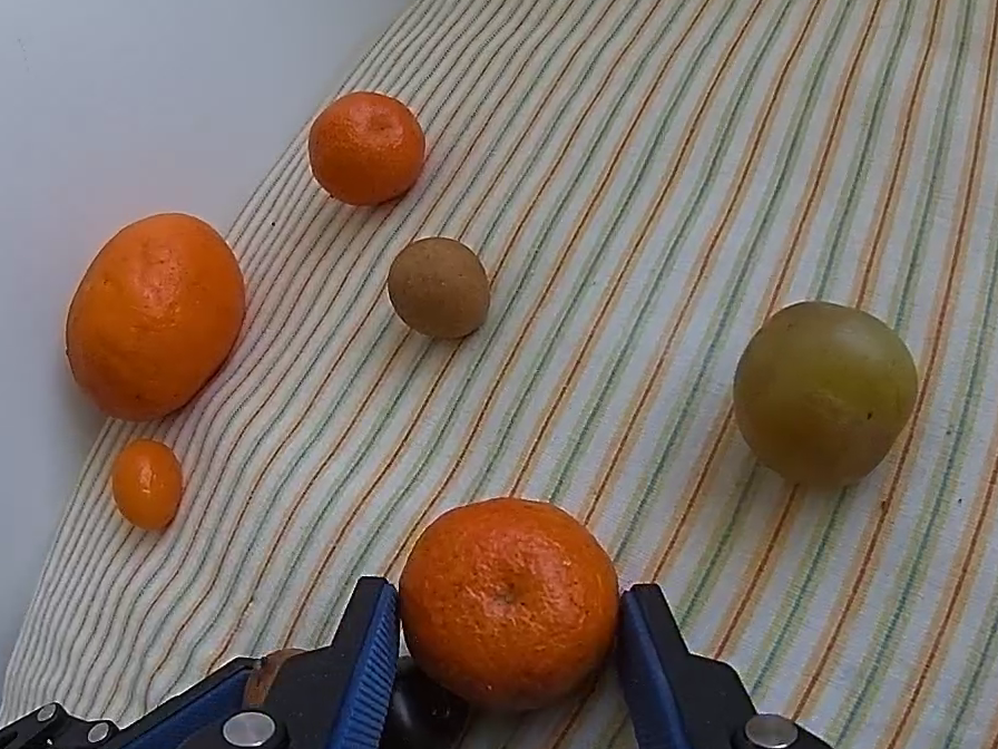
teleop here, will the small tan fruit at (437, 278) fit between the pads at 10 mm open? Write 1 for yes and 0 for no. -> 0
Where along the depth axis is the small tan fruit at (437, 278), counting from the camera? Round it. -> The camera is 6 in from the small tan fruit at (437, 278).
